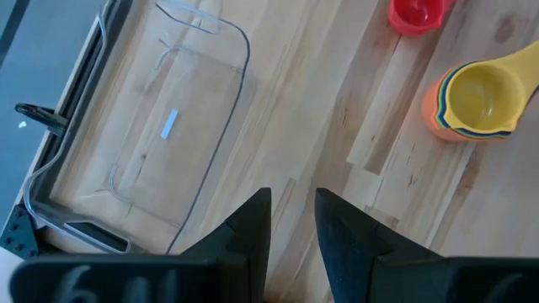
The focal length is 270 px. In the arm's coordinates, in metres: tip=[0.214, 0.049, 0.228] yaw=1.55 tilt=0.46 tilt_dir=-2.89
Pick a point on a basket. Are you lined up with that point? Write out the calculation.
Basket: at (168, 126)
Going straight down, the gripper lands at: (305, 185)
Error right in the picture: about -0.185 m
Error up in the picture: about 0.080 m
Picture right, in the arm's axes = (cos(yaw), sin(yaw)) = (cos(1.55), sin(1.55)) = (0.021, 1.000)
Picture up, in the arm's axes = (-sin(yaw), cos(yaw)) = (-1.000, 0.021)
Move = error right * picture right + error up * picture up = -0.185 * (0.021, 1.000) + 0.080 * (-1.000, 0.021) = (-0.084, -0.183) m
Target = tip + move = (0.214, 0.049) + (-0.084, -0.183) = (0.130, -0.134) m
Length of the move = sqrt((-0.084)^2 + (-0.183)^2) = 0.201 m
Lined up (within 0.02 m)? 0.201 >= 0.02, so no
